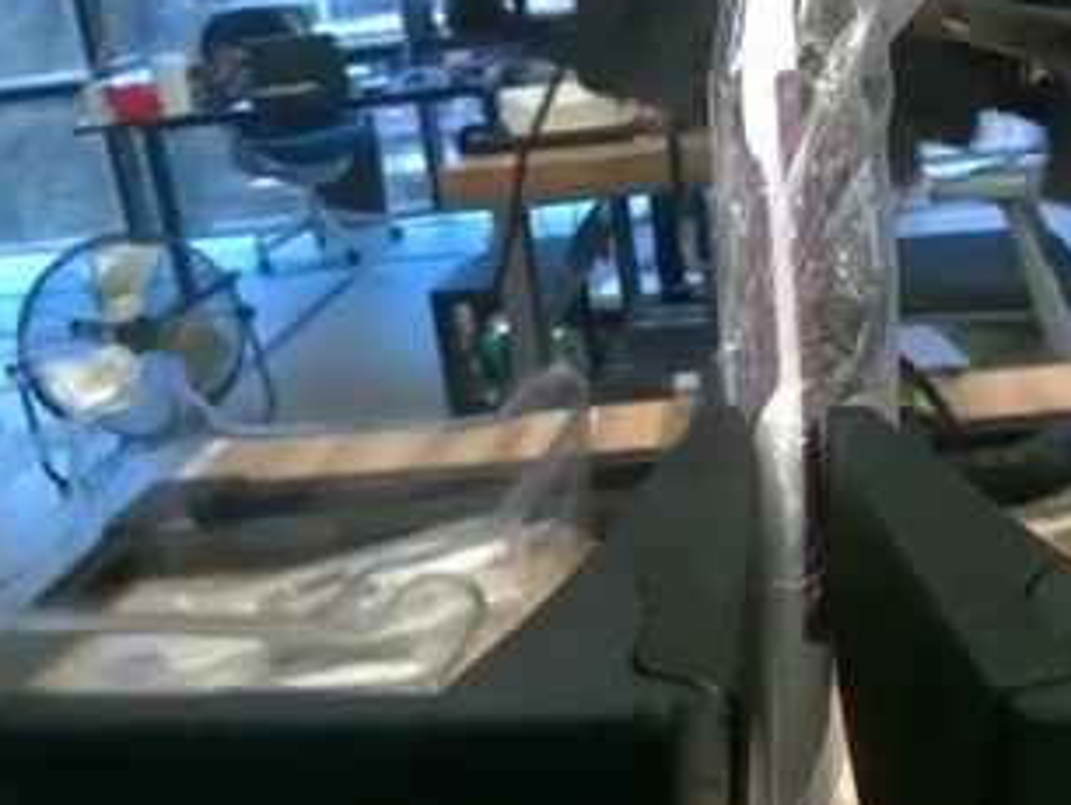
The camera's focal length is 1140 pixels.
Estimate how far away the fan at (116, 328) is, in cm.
310.0
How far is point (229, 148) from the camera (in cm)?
400.3
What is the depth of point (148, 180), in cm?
403.2
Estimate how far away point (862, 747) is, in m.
0.08
